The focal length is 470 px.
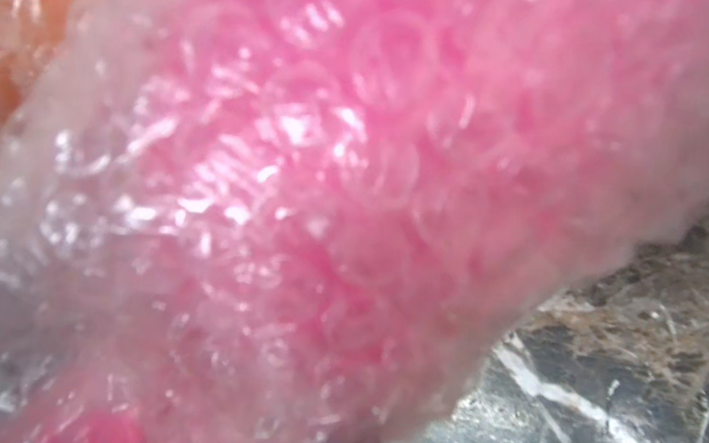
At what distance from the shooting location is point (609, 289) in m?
0.15

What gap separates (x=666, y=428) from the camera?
5.88 inches

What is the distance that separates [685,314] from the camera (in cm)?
14.3

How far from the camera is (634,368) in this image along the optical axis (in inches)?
5.87

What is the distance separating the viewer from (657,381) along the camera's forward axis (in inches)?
5.82

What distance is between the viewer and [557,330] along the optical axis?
15.4 cm

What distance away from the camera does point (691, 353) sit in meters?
0.14

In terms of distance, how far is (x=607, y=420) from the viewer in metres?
0.15
